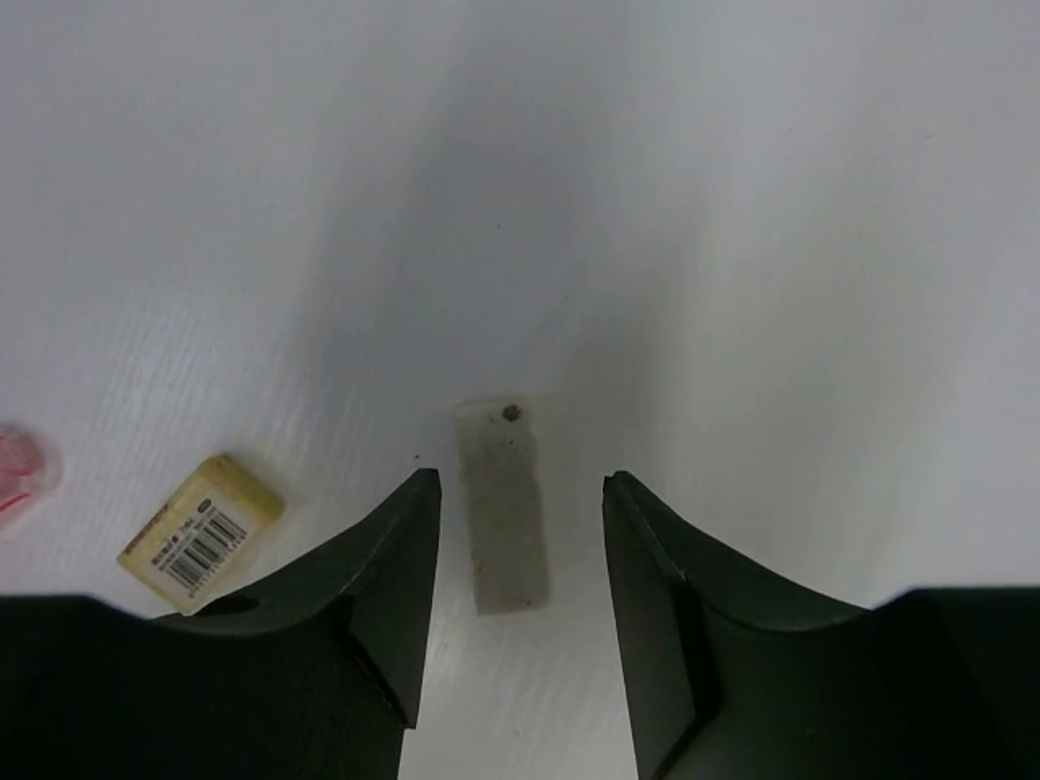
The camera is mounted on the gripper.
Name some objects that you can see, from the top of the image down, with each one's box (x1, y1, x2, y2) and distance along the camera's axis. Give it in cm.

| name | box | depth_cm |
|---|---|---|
| white rectangular eraser | [455, 398, 549, 614] | 15.9 |
| pink plastic object | [0, 424, 49, 520] | 15.7 |
| yellow box with barcode | [119, 455, 284, 614] | 15.5 |

